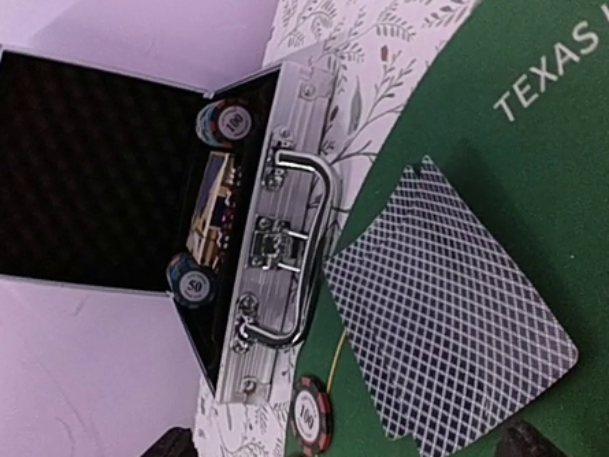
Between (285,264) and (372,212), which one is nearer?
(372,212)

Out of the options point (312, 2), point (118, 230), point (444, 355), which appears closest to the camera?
point (444, 355)

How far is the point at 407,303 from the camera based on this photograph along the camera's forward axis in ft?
0.520

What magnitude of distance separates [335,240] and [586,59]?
0.485 ft

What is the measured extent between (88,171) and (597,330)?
1.349 feet

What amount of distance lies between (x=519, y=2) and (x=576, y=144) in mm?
59

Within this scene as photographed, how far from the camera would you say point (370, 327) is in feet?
0.569

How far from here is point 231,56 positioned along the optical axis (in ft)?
1.497

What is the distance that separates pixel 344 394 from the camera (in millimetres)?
197

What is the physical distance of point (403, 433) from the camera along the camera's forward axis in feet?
0.477

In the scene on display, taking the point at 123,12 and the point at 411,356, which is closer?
the point at 411,356

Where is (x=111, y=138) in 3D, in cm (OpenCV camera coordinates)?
(-17.9, -8.1, 40.3)

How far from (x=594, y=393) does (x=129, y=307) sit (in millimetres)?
449

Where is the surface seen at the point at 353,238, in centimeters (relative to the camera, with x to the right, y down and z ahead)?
(2.2, 0.5, 20.9)

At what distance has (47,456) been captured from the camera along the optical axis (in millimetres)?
447

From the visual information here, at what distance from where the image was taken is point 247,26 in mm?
456

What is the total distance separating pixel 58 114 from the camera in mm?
371

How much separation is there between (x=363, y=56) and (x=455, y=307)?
0.151 meters

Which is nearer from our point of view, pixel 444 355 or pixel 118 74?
pixel 444 355

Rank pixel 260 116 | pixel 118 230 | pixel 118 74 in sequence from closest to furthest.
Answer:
1. pixel 260 116
2. pixel 118 74
3. pixel 118 230

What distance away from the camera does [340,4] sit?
271 millimetres

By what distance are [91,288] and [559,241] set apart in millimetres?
402

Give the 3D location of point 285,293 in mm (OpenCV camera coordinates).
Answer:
(-11, 37, 263)
